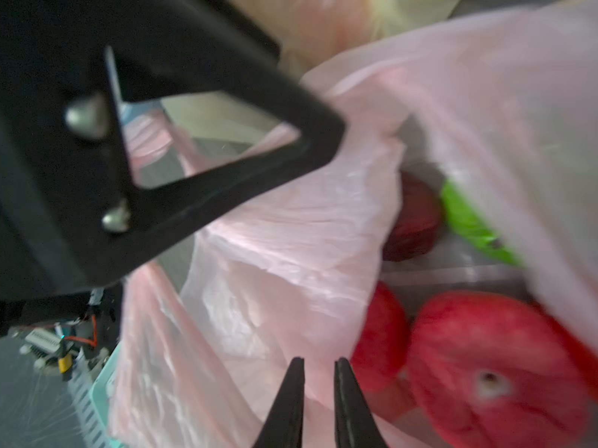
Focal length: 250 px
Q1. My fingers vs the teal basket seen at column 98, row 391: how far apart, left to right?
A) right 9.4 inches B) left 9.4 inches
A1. B

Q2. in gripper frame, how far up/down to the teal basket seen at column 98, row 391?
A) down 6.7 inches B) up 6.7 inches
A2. A

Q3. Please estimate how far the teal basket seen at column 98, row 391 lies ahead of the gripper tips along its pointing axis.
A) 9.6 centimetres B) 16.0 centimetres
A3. A

